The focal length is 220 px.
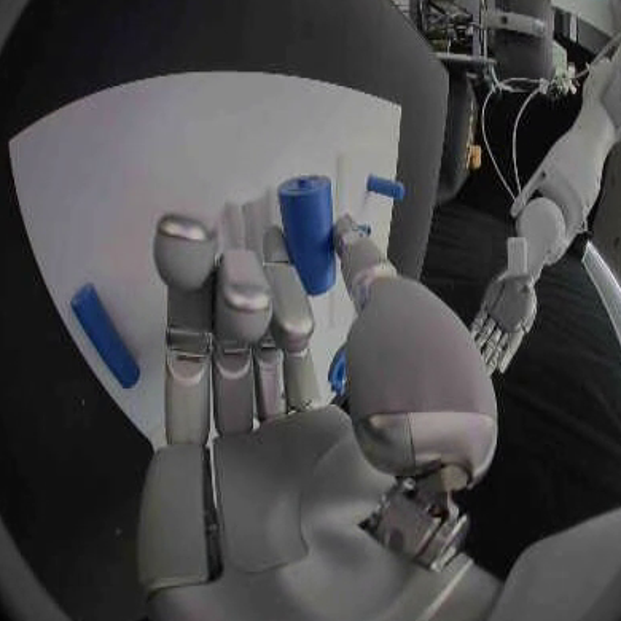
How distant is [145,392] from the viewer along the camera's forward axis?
121 mm

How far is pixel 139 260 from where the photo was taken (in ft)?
0.312

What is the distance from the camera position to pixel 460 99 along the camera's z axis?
0.829 metres

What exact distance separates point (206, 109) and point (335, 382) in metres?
0.325

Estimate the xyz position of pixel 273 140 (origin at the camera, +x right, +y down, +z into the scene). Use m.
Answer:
(-0.027, -0.093, 0.129)

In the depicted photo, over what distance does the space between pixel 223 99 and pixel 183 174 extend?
43mm

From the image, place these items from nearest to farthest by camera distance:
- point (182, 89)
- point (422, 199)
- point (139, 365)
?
point (182, 89), point (139, 365), point (422, 199)

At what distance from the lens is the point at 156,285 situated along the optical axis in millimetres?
108

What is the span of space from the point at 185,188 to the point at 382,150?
23.8 cm

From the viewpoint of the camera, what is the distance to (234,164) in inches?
4.60

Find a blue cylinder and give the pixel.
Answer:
(308, 231)

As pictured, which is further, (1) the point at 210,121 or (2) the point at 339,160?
(2) the point at 339,160

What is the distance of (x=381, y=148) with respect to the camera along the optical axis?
23.1cm

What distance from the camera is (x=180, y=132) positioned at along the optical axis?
3.40 inches

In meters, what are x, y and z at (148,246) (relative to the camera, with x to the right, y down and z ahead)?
(-0.090, -0.026, 0.097)

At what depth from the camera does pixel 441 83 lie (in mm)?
347

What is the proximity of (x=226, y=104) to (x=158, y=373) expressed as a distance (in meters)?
0.145

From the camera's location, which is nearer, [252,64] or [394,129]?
[252,64]
